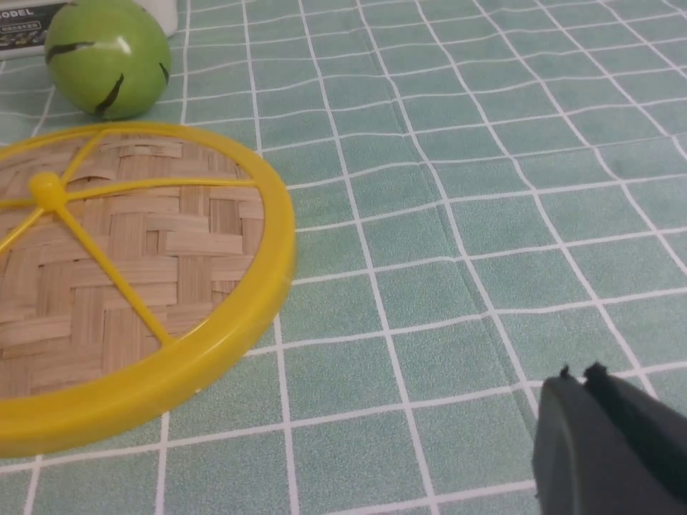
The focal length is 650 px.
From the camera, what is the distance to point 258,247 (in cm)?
30.1

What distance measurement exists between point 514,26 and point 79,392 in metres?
0.41

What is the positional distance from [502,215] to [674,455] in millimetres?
255

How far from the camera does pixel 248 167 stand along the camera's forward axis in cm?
35.0

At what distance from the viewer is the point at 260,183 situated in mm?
339

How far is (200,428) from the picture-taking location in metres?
0.25

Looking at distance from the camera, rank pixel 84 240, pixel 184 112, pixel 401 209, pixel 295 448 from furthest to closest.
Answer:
pixel 184 112 → pixel 401 209 → pixel 84 240 → pixel 295 448

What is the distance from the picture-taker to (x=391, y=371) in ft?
0.89

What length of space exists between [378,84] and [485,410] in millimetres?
265

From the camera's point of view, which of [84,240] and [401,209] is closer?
[84,240]

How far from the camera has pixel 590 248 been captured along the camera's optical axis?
1.052ft

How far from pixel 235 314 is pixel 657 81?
0.33 m

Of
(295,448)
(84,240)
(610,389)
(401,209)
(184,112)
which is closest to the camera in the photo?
(610,389)

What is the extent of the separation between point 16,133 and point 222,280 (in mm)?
231

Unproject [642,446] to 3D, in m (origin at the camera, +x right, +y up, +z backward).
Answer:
(0.045, -0.029, -0.100)

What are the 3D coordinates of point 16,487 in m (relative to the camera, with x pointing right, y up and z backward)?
(-0.122, -0.086, -0.237)

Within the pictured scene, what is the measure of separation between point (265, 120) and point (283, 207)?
117 millimetres

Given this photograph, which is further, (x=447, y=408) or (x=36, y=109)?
(x=36, y=109)

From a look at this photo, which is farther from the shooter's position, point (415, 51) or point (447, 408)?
point (415, 51)

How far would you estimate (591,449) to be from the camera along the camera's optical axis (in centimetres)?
9.8

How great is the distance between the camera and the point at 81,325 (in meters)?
0.26

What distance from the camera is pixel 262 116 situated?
1.401 feet

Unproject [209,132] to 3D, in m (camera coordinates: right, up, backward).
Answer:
(-0.079, 0.074, -0.382)
